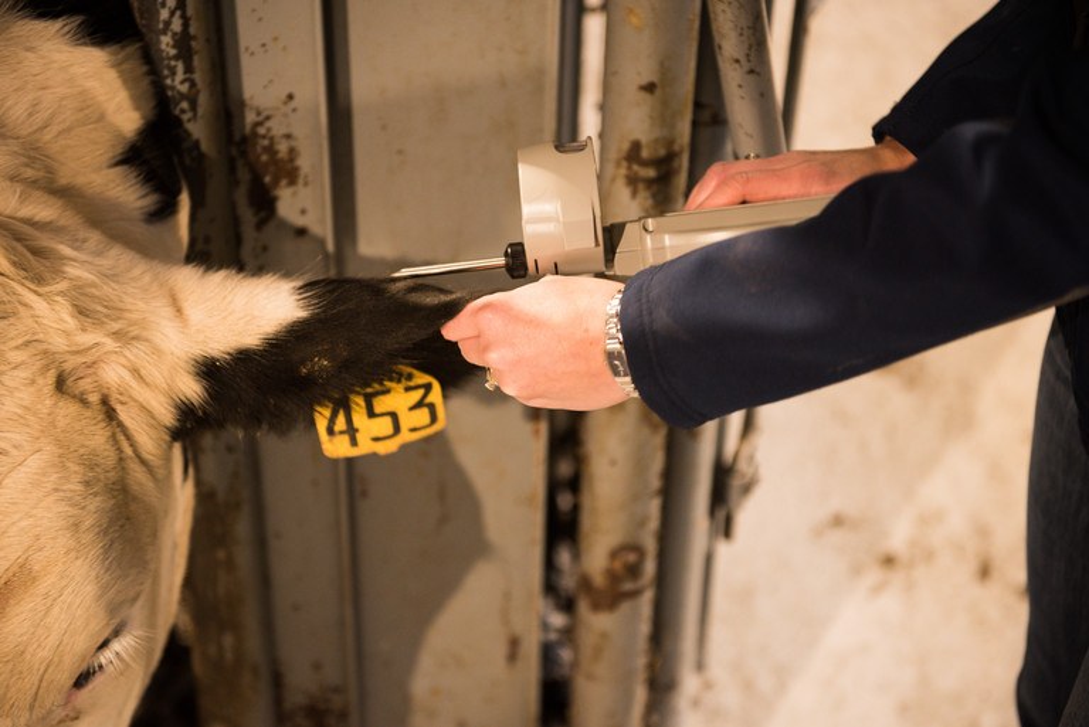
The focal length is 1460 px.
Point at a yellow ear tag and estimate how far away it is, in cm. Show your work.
Pixel: (382, 415)
Edges: (318, 437), (441, 396)
Size in the image = sqrt((441 - 318)^2 + (437 - 396)^2) = 130 px
Physical size: about 7.8 cm
Distance = focal length * physical size / size in the image = 1460 * 7.8 / 130 = 87.6 cm
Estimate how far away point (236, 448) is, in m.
1.173
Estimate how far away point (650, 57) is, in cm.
105.3
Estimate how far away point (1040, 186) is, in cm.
67.5
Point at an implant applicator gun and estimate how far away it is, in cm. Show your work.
Pixel: (593, 241)
Edges: (393, 275), (827, 203)
Size in the image = sqrt((827 - 393)^2 + (275 - 203)^2) = 440 px
Physical size: about 24.7 cm
Distance = focal length * physical size / size in the image = 1460 * 24.7 / 440 = 82.0 cm
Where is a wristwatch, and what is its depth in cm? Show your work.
Pixel: (617, 347)
Edges: (610, 299), (628, 396)
Size in the image = sqrt((628 - 610)^2 + (396 - 299)^2) = 99 px
Physical size: about 5.1 cm
Distance = focal length * physical size / size in the image = 1460 * 5.1 / 99 = 75.2 cm
